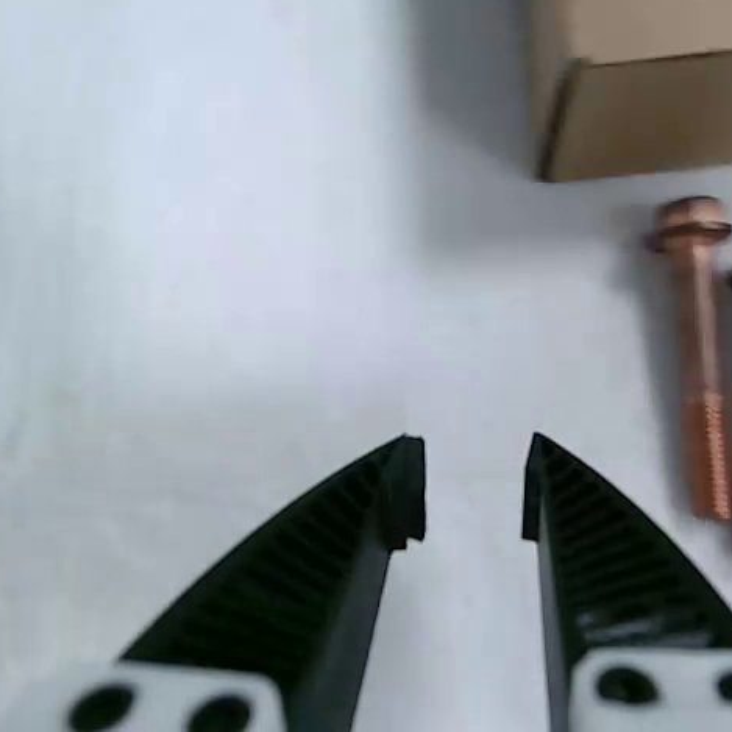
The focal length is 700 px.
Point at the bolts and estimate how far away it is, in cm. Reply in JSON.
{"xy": [700, 358], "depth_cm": 16.6}
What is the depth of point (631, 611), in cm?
8.8
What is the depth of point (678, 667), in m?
0.08
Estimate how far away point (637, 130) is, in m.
0.16
